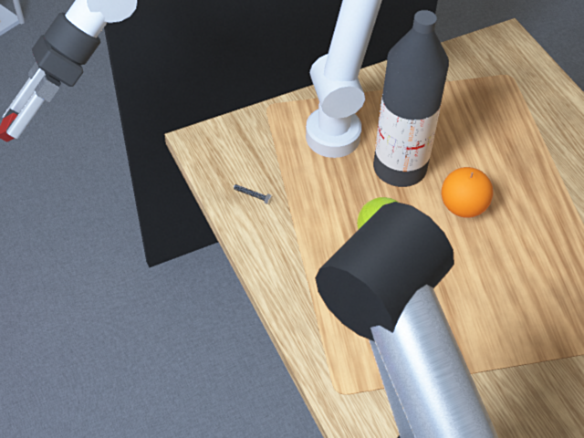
1. What depth would a depth sensor at the camera report for the bolt at 254,193?
1.48 meters.
2. Which is at a greater distance from the camera, the bottle at 411,104 or the surface at 142,11?
The surface at 142,11.
3. is the camera less than 3 meters away from the surface at 408,86
Yes.
4. depth check: the surface at 402,253 vs the surface at 370,26, which is farther
The surface at 370,26.
5. So which is further, the surface at 306,71 or the surface at 241,228?
The surface at 306,71.
